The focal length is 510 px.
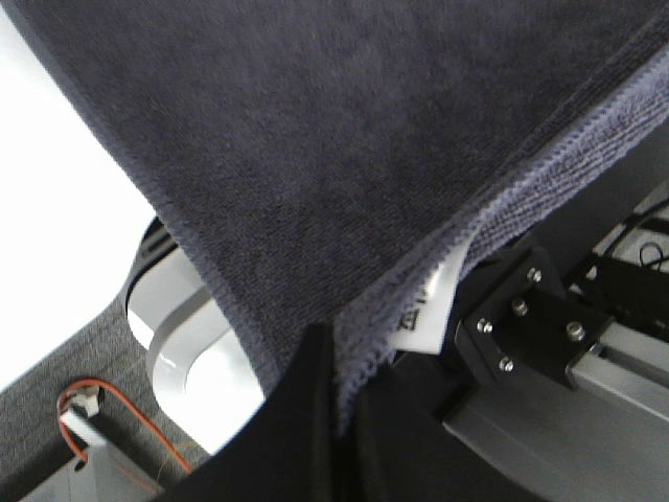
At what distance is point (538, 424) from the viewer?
15.41 inches

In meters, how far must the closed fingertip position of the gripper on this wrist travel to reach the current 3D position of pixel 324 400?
0.036

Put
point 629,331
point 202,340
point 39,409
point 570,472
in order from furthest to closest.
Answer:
1. point 39,409
2. point 202,340
3. point 570,472
4. point 629,331

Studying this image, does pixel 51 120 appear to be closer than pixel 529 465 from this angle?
Yes

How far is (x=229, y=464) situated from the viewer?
67mm

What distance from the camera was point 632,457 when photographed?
341mm

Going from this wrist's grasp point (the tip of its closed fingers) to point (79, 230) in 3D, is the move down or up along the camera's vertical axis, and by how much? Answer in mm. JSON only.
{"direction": "up", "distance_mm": 31}

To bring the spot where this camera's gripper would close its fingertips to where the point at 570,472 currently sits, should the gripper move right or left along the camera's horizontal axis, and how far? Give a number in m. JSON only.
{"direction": "right", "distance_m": 0.164}

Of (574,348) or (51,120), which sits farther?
(574,348)

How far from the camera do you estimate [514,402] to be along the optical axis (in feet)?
1.345

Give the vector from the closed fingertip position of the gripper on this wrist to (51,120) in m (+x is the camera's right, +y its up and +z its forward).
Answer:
(-0.122, 0.079, 0.107)

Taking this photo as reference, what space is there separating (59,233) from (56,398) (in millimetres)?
986

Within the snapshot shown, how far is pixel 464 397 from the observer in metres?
0.429

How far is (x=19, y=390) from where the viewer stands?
1.016m

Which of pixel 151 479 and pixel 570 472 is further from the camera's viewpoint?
pixel 151 479

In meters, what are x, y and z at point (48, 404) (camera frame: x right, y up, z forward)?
(-0.570, -0.353, 1.047)

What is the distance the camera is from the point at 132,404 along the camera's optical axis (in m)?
1.136

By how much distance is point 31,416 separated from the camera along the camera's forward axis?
1036 mm

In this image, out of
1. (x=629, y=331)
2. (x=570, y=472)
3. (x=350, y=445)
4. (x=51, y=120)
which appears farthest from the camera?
(x=570, y=472)

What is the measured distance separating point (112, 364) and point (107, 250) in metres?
0.963

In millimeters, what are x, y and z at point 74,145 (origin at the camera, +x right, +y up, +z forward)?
(-116, 37, 233)

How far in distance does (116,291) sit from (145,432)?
1.057m

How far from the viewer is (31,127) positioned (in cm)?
22.5

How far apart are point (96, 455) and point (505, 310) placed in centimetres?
97.0

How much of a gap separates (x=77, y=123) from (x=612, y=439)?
1.249 ft

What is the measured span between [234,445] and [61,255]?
0.204 metres

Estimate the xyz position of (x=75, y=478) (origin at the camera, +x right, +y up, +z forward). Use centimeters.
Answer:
(-47.6, -46.4, 96.6)
